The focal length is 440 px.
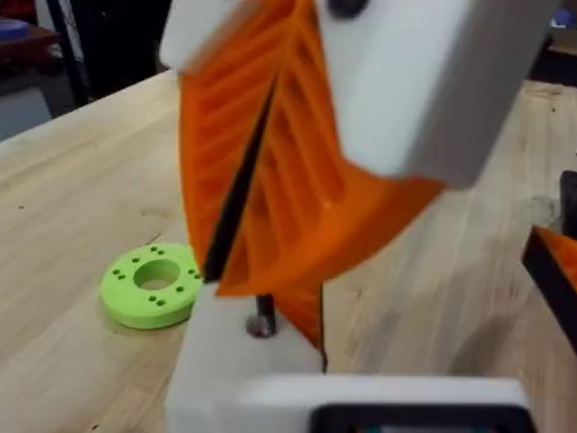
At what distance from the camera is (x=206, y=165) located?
14.1cm

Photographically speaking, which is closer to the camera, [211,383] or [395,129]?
[395,129]

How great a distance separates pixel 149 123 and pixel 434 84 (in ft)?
2.135

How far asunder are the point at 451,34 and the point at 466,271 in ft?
1.225

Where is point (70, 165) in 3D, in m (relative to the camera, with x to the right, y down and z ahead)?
(-0.270, -0.063, 0.572)

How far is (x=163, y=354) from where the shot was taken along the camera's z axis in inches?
13.32

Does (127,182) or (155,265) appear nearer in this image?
(155,265)

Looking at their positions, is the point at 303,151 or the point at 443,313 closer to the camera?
the point at 303,151

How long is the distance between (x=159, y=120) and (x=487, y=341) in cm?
54.9

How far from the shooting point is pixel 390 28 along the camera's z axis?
8.3 centimetres

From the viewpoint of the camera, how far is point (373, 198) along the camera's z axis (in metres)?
0.094

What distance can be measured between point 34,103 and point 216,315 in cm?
157.5

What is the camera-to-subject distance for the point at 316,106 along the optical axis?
0.107 metres

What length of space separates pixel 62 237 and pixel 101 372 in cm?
18.2

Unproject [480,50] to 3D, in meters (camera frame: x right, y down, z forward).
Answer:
(0.035, -0.030, 0.079)

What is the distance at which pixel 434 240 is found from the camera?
44.8 centimetres

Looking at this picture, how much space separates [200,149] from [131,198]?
1.306 ft

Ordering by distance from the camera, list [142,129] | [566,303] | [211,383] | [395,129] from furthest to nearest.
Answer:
1. [142,129]
2. [566,303]
3. [211,383]
4. [395,129]

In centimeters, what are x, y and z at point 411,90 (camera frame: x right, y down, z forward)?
(2.3, -2.3, 8.0)

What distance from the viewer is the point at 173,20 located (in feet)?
0.466

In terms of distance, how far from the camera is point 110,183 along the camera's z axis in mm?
537

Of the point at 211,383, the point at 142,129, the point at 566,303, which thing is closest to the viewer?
the point at 211,383

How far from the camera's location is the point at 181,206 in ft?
1.633
